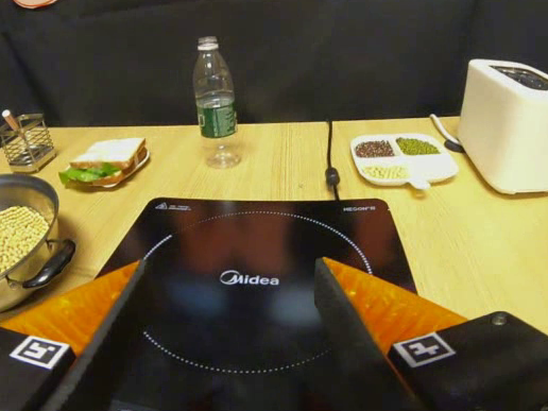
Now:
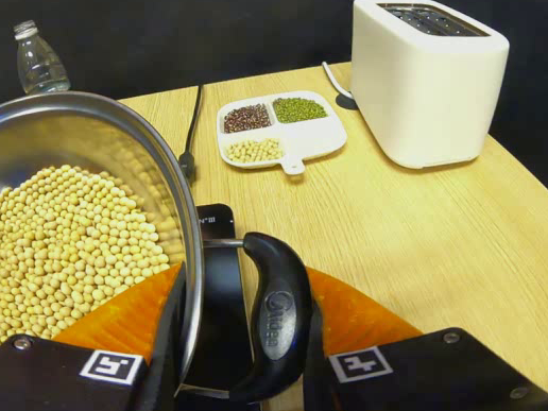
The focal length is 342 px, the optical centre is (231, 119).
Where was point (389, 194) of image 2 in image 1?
[489, 212]
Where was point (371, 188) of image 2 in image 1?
[475, 206]
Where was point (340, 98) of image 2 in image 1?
[447, 142]
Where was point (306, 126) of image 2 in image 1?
[424, 159]
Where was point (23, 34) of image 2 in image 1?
[206, 46]
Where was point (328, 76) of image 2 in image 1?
[437, 126]
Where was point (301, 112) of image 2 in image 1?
[419, 148]
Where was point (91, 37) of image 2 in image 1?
[235, 65]
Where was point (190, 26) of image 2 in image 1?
[325, 68]
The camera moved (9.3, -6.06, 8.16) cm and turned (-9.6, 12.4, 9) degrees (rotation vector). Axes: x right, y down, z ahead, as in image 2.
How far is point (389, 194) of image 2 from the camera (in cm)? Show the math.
In image 1: (489, 212)
Lens distortion: too large to triangulate
Depth by eye ≈ 30.3 cm
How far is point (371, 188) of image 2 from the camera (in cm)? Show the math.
In image 1: (475, 206)
Lens distortion: too large to triangulate
Depth by eye ≈ 31.6 cm
